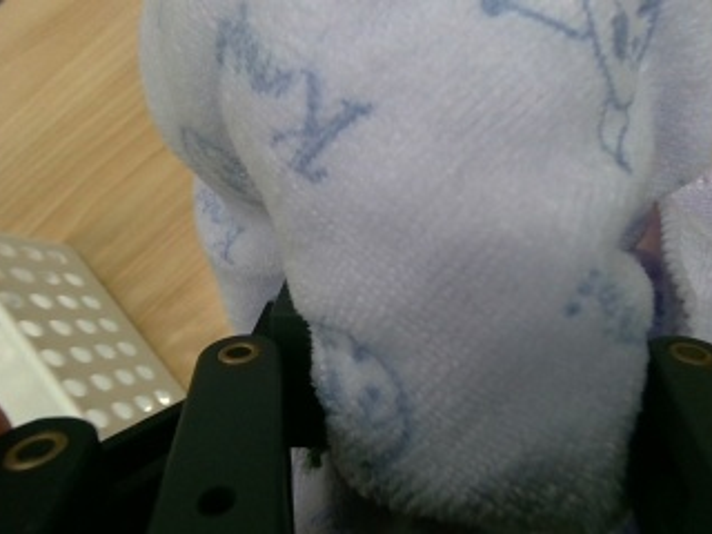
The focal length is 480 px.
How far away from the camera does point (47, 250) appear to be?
24.4cm

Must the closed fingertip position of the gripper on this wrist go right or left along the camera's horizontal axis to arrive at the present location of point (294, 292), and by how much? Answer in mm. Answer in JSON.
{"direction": "left", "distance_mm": 25}

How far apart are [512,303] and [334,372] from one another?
0.089 feet

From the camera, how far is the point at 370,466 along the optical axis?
0.071m

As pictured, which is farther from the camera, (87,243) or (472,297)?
(87,243)

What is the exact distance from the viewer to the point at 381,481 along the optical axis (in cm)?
7.1

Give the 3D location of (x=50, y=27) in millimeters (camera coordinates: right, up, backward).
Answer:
(-172, 135, -281)

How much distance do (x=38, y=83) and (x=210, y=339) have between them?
0.176m

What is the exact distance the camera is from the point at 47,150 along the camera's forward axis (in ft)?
0.907

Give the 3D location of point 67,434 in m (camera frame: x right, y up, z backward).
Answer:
(-0.037, -0.022, -0.064)

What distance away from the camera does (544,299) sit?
61 mm

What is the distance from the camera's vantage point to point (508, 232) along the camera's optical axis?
59 mm

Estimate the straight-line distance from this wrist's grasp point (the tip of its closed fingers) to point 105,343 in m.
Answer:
0.171

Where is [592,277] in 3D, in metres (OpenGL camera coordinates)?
(0.031, -0.001, -0.062)

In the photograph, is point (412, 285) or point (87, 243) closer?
point (412, 285)

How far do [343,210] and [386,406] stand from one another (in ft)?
0.091

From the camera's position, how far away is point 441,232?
0.195 feet

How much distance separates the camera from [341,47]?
0.197ft

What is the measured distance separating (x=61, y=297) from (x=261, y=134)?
0.658 ft

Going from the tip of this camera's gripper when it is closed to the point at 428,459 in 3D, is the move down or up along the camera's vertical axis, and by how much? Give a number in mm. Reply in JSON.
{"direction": "down", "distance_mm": 20}

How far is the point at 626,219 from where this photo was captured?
6.4 cm

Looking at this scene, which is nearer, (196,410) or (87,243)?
(196,410)

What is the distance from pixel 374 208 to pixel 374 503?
0.149 ft

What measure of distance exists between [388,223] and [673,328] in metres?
0.079

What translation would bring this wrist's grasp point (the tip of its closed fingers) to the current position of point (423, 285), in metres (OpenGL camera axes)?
(-0.008, 0.005, 0.051)
